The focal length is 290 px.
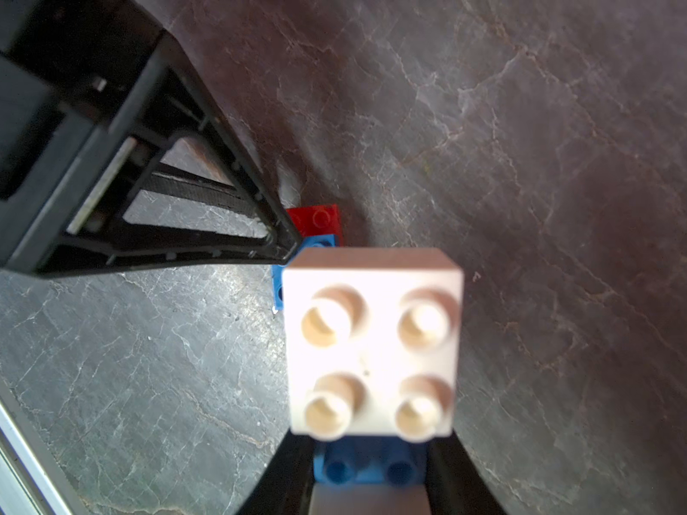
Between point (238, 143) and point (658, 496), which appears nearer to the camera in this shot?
point (238, 143)

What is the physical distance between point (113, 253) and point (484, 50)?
198 mm

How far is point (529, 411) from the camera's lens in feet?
0.547

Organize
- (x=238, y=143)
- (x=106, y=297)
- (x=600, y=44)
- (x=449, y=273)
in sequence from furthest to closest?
(x=106, y=297) > (x=600, y=44) > (x=238, y=143) > (x=449, y=273)

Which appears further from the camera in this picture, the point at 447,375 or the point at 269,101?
the point at 269,101

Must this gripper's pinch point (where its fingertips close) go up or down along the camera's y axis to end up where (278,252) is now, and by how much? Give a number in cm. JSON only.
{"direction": "up", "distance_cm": 5.1}

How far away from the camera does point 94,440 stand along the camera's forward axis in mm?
198

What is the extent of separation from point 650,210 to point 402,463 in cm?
19.4

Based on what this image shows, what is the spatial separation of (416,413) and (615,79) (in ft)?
0.686

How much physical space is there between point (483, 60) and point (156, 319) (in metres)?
0.245

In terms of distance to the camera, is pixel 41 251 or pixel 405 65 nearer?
pixel 41 251

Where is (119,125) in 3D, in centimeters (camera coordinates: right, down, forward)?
(-5.1, -2.8, 7.0)

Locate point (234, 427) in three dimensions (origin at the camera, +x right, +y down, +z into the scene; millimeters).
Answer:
(-67, 99, 188)

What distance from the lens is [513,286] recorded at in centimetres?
16.4

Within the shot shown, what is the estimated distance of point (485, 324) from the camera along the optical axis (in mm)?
167

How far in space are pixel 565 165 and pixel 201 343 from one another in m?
0.240

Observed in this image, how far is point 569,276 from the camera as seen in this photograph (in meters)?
0.160

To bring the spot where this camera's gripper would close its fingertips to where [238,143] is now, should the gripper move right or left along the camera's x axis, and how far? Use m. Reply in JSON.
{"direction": "left", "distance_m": 0.040}

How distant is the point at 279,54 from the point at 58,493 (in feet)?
0.970

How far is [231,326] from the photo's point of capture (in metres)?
0.185

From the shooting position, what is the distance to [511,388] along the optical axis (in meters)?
0.167

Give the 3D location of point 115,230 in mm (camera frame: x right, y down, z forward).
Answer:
(-65, -7, 88)

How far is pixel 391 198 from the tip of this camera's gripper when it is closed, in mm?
112

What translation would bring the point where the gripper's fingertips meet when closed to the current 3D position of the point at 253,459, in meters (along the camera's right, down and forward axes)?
(-0.063, 0.069, 0.091)

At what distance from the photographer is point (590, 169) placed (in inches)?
6.16

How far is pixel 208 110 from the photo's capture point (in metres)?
0.079

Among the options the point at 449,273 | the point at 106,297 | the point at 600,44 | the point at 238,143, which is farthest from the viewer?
the point at 106,297
